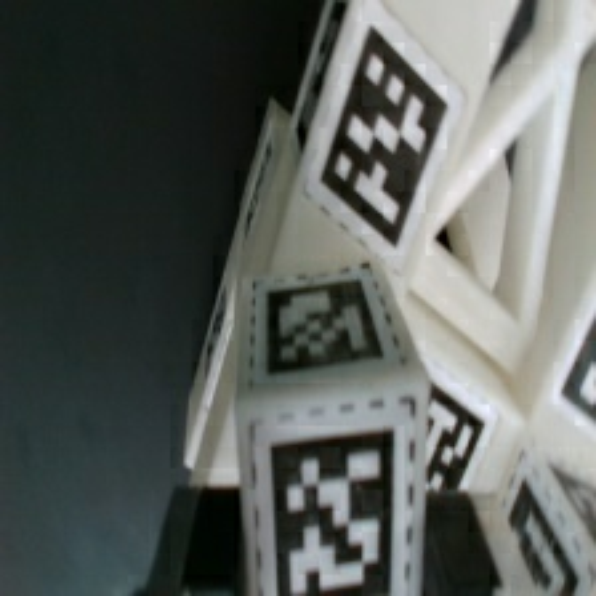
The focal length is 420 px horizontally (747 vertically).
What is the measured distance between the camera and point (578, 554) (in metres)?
0.097

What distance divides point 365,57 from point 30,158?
15.7 centimetres

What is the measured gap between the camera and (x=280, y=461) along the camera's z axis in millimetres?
67

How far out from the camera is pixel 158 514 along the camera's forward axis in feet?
0.728

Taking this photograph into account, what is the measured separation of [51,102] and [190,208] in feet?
0.195

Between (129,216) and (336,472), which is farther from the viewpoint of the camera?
(129,216)

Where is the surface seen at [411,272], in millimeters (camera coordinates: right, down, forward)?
(26, -3, 99)

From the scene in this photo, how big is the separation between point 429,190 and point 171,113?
0.404ft

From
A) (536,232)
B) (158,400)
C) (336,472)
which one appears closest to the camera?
(336,472)

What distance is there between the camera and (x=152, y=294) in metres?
0.196

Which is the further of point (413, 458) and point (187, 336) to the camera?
point (187, 336)

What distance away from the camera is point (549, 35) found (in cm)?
10.3

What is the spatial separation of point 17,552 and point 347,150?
8.78 inches

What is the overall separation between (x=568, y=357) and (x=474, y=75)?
0.051m

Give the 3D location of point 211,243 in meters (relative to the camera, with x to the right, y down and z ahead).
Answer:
(-0.042, -0.013, 0.194)

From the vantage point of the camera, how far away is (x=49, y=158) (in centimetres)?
17.8

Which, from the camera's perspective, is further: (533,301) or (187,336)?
(187,336)

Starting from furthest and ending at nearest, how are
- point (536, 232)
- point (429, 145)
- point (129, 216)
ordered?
point (129, 216)
point (536, 232)
point (429, 145)

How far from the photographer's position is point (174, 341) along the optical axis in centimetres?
20.2

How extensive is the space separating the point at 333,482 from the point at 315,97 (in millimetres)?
49

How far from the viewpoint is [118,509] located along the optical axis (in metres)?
0.219

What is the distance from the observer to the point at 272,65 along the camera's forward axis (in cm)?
17.9

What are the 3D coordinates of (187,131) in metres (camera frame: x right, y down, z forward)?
(-0.049, -0.039, 0.182)
